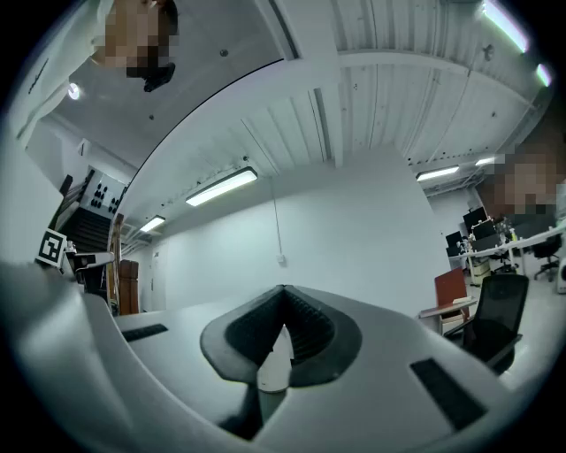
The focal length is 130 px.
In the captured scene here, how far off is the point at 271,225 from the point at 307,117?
1405 mm

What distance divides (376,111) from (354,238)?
5.081ft

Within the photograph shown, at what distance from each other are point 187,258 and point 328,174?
9.836 ft

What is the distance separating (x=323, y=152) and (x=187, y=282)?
3.284 m

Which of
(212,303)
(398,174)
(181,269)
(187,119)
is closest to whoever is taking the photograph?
(187,119)

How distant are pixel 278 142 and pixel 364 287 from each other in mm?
1943

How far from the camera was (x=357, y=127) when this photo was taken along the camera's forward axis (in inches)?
53.37

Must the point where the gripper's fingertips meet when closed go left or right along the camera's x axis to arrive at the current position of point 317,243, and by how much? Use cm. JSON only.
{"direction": "right", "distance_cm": 38.6}

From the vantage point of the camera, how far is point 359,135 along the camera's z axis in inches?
57.76

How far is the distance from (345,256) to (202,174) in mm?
2254

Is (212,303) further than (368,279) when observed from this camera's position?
Yes

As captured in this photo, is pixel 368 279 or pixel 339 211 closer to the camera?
pixel 368 279

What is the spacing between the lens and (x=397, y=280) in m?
1.103

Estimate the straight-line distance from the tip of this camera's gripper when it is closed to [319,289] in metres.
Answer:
1.500

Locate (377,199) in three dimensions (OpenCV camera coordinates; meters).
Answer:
(1.115, -0.274, 1.433)

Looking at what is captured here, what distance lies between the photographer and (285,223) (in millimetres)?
1767

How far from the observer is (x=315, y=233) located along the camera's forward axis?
158.9 cm

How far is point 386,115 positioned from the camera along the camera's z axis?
1.141 meters

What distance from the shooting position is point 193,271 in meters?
2.128

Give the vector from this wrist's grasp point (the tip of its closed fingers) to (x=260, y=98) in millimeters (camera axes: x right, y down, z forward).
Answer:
(-204, -1078, 756)

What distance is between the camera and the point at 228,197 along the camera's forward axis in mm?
2323

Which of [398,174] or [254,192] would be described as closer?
[398,174]

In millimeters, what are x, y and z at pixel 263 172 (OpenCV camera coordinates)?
(-352, -759, 1978)

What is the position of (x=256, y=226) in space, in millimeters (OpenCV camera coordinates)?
(-421, 59, 1910)

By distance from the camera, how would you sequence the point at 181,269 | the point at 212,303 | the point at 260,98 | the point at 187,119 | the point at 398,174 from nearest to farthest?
the point at 260,98
the point at 187,119
the point at 398,174
the point at 212,303
the point at 181,269

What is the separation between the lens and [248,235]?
6.270ft

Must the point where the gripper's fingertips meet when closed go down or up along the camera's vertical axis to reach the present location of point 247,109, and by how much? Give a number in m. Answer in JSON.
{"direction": "up", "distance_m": 1.045}
